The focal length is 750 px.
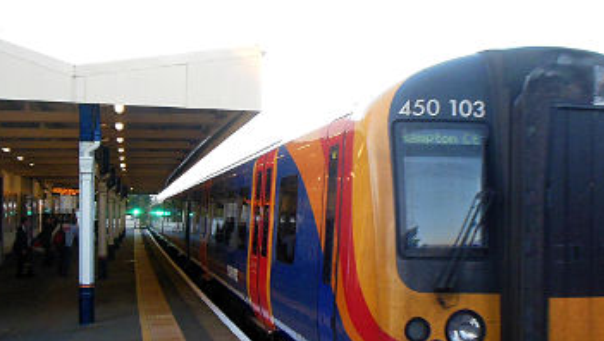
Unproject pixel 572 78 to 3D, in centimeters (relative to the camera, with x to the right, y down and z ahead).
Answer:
(154, -53, 417)

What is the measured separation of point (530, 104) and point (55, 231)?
2327cm

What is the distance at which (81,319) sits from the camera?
12.6 metres

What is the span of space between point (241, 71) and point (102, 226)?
11.2 m

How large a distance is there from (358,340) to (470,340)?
0.76 m

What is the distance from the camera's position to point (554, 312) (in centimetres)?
396

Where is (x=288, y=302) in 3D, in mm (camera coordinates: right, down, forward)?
(-127, 1265, 7222)

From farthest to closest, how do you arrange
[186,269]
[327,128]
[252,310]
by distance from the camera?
[186,269] → [252,310] → [327,128]

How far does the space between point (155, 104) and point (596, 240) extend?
9.17m

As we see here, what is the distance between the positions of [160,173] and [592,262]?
98.7ft

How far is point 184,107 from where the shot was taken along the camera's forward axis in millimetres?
12183

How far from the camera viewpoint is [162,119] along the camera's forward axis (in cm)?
1502

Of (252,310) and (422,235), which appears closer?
(422,235)

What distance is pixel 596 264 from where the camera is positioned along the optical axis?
4.03m

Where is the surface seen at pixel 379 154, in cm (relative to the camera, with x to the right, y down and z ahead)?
(48, -10, 460)

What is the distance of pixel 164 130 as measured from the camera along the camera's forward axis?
55.9 ft

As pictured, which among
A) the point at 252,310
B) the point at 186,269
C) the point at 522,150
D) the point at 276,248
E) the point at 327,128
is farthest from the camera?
the point at 186,269

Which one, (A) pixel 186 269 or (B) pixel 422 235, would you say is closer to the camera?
(B) pixel 422 235

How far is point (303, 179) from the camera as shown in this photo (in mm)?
6864

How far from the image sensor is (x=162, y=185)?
147 ft

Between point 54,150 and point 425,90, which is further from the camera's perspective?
point 54,150

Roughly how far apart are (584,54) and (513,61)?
42cm

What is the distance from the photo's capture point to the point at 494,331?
4.27 metres
